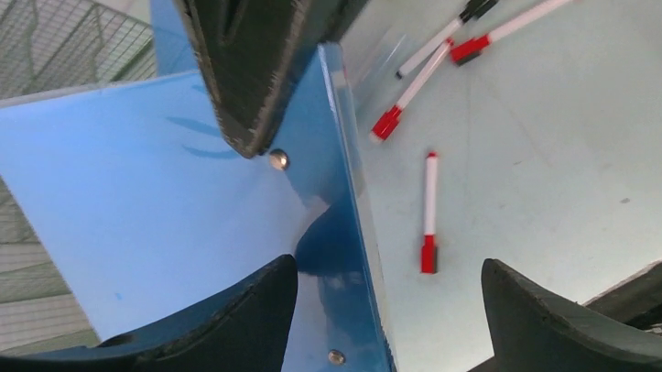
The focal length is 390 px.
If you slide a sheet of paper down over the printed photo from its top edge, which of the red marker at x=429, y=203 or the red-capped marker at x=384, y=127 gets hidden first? the red-capped marker
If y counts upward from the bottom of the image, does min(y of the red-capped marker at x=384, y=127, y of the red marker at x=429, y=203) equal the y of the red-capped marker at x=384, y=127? no
